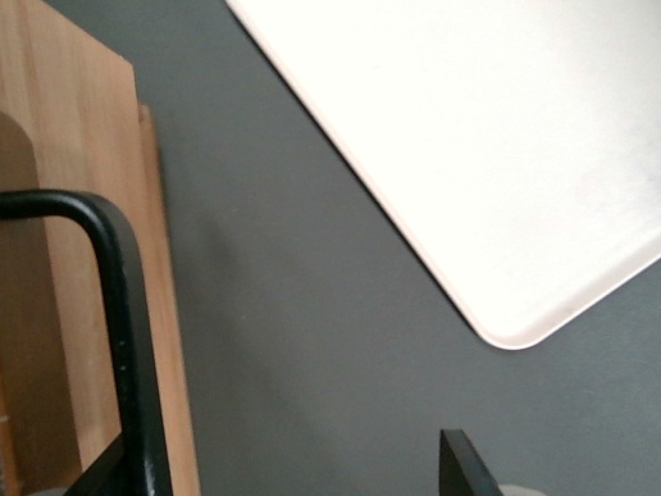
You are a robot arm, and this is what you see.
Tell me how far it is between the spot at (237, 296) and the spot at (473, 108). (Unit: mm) Approx. 239 mm.
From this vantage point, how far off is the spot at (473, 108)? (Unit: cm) Approx. 38.5 cm.
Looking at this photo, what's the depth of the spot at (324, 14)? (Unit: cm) Approx. 38.1 cm.
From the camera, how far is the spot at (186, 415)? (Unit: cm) Approx. 40.3 cm.
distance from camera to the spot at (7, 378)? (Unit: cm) Approx. 12.8 cm.
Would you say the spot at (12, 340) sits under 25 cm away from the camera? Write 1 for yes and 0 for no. 1
